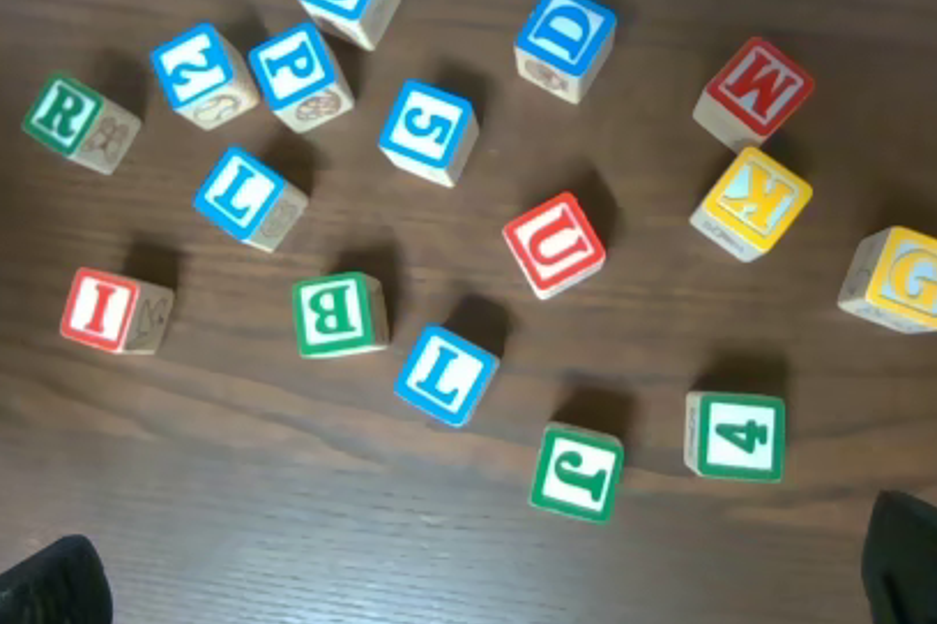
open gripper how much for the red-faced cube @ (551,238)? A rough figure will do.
Somewhere near 3 centimetres.
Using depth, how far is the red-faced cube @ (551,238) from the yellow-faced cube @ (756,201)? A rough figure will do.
Close to 8 centimetres.
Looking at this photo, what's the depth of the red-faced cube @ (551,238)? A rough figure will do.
Looks like 29 centimetres.
